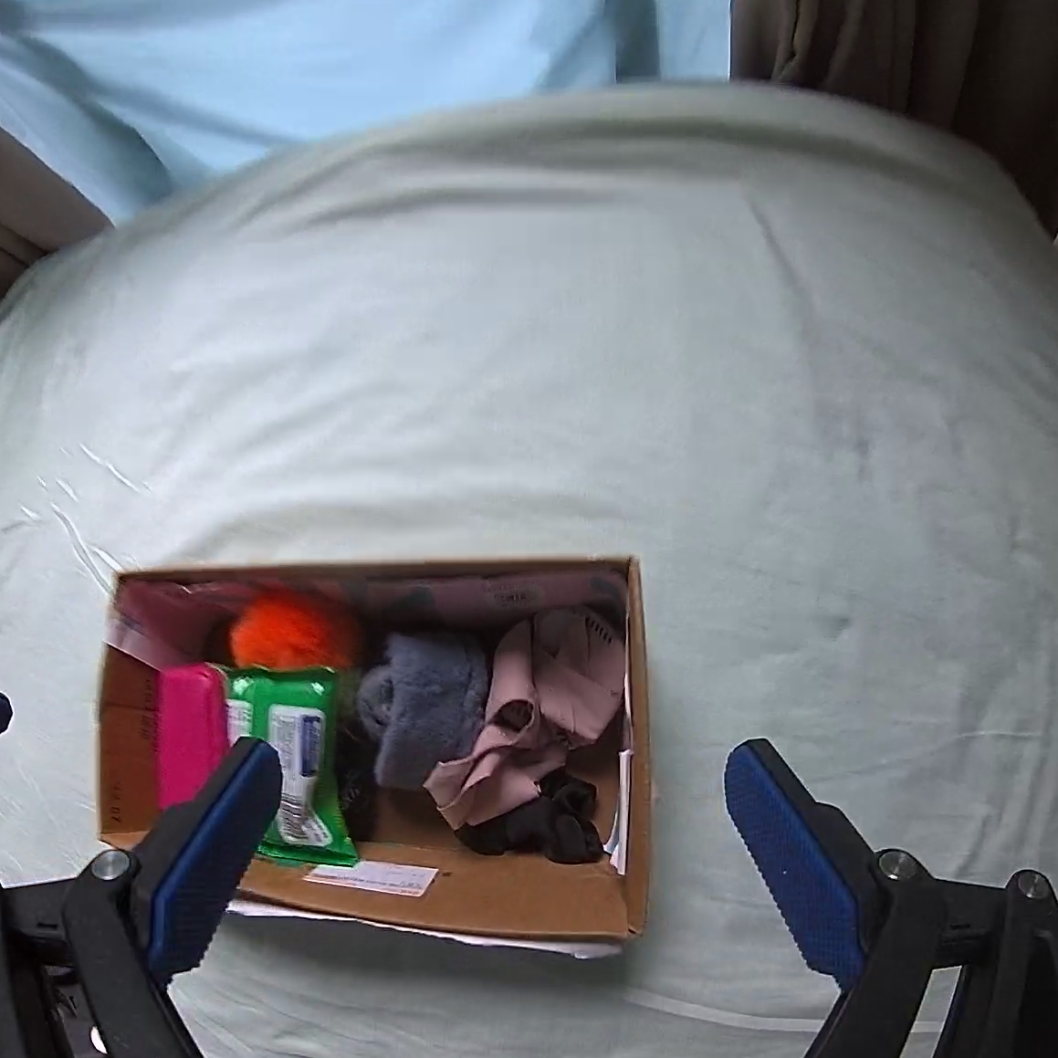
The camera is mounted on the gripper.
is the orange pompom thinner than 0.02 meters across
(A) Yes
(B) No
B
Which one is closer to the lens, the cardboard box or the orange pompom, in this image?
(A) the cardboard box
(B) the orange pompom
A
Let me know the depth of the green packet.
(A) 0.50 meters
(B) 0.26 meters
B
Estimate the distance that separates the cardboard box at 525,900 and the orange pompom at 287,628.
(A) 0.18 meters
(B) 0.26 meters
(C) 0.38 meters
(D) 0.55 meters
A
